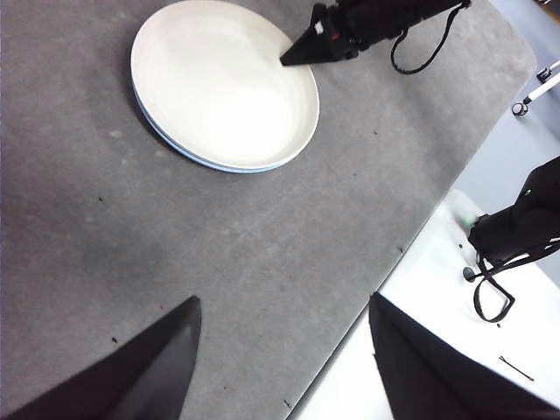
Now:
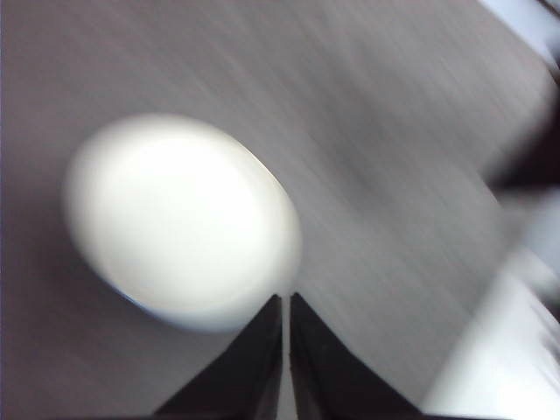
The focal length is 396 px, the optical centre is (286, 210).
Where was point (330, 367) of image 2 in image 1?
on the gripper
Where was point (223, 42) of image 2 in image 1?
out of view
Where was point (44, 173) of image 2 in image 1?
out of view
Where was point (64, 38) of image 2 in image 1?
out of view
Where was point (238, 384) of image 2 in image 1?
on the gripper
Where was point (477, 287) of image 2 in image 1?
[412, 228]
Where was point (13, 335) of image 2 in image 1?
out of view
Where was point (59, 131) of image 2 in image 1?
out of view
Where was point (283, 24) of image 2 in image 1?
out of view
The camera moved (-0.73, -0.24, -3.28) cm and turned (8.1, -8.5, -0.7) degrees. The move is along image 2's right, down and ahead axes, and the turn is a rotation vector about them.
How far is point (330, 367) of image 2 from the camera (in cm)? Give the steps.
Same point in image 1: it moves with the camera, so can't triangulate
Estimated depth: about 8.0 cm
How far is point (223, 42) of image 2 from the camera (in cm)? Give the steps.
Same point in image 1: out of view, so can't triangulate
Estimated depth: about 55.9 cm
